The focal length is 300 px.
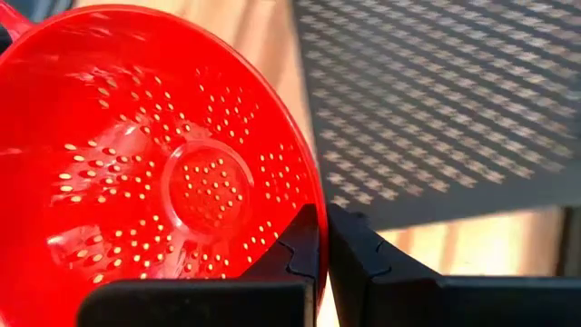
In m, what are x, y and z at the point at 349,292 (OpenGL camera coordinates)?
(0.013, -0.031, -0.070)

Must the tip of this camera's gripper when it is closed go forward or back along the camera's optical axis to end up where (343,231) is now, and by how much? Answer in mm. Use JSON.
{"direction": "back", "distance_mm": 29}

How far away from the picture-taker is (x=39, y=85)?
0.373 ft

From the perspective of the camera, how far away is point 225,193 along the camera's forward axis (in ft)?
0.467

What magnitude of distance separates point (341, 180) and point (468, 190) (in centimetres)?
7.8

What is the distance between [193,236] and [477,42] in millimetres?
216

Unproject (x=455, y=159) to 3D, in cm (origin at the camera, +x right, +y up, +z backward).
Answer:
(10.1, 0.3, -18.7)

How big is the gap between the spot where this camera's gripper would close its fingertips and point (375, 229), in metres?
0.093

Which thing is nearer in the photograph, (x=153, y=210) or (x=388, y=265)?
(x=388, y=265)

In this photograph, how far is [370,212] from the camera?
19.2 centimetres

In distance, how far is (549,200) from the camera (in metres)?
0.171

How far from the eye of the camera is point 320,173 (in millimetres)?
205

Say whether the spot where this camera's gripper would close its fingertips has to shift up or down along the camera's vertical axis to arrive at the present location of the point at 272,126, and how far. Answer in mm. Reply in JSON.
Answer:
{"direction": "up", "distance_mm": 33}

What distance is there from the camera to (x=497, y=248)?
0.946ft

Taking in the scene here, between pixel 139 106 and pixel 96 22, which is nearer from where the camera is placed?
pixel 96 22

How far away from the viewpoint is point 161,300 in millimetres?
35

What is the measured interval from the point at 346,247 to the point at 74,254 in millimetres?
136

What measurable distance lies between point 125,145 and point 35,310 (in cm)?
7.9

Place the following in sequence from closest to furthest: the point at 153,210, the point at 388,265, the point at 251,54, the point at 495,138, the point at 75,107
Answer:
the point at 388,265 < the point at 75,107 < the point at 153,210 < the point at 495,138 < the point at 251,54

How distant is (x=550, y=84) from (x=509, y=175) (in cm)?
6.3

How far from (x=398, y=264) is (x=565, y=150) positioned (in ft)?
0.588

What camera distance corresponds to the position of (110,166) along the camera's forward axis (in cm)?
14.2

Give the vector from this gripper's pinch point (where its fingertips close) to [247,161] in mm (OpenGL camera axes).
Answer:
(-33, 20, -26)

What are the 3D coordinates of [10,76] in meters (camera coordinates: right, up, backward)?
(-0.104, 0.032, -0.106)

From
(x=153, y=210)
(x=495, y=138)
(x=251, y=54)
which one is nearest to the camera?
(x=153, y=210)

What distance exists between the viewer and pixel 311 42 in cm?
22.6
